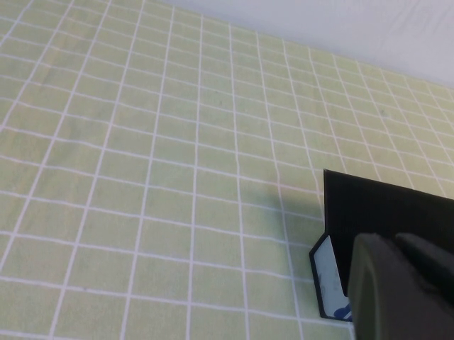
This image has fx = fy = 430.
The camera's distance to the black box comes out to 40.1 centimeters.
